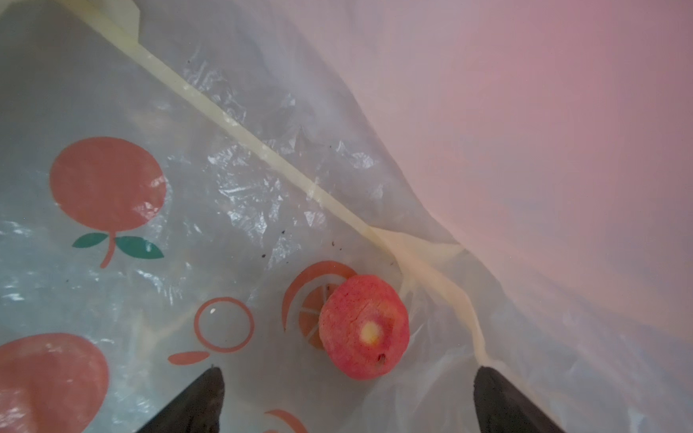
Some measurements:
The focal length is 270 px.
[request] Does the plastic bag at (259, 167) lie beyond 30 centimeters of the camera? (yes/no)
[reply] no
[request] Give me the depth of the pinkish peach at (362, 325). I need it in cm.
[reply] about 16.6 centimeters
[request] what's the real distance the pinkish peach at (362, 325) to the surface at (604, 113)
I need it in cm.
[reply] about 35.9 centimeters
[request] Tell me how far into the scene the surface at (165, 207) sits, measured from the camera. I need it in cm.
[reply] about 16.1 centimeters
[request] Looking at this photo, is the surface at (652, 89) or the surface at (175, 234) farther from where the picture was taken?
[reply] the surface at (652, 89)
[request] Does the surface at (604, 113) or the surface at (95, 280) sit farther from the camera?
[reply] the surface at (604, 113)
